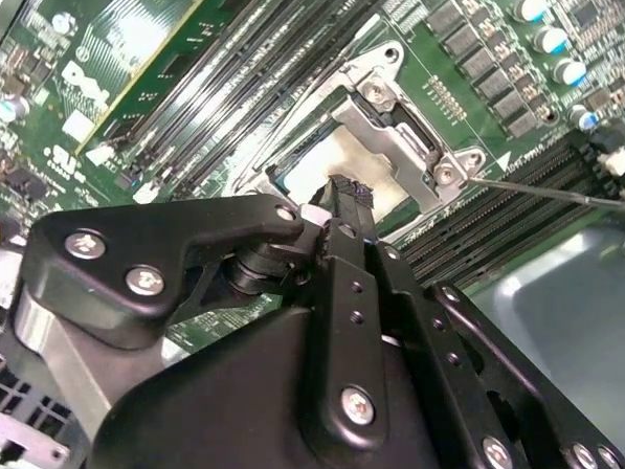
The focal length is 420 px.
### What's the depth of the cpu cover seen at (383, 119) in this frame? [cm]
Maybe 16.4cm.

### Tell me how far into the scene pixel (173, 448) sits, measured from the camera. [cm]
I'd say 5.2cm.

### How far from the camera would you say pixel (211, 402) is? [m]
0.060m.

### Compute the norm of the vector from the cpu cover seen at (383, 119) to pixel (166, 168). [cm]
It comes to 9.4cm.

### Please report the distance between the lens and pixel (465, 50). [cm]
Looks like 14.9cm.

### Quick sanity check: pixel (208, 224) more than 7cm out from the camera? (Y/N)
Y

